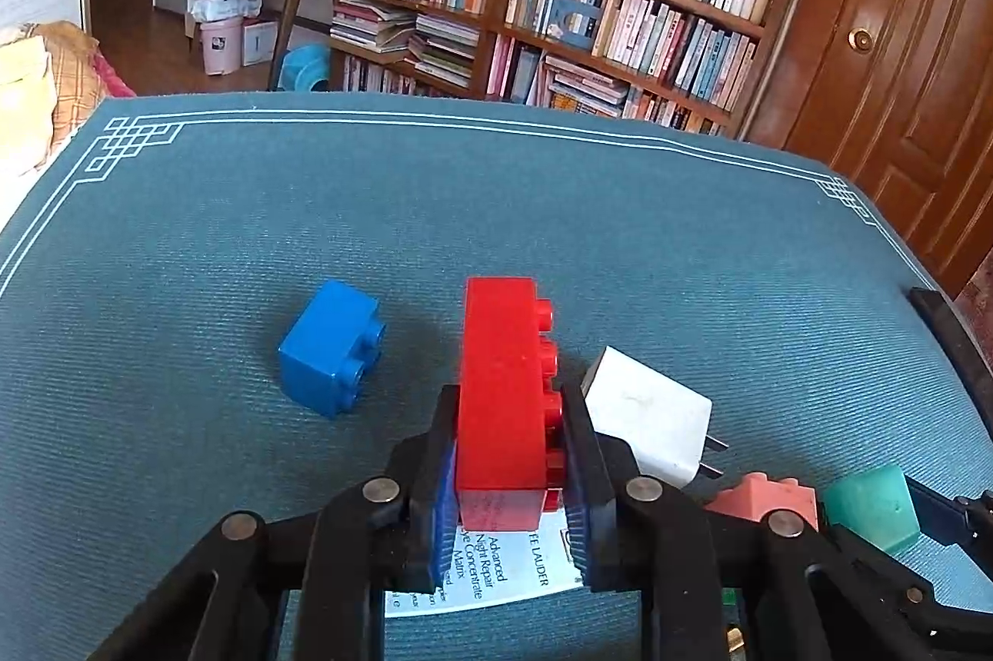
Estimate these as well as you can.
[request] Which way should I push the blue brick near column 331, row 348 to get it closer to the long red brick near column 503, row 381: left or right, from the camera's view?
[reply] Right
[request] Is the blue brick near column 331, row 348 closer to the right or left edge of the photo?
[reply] Left
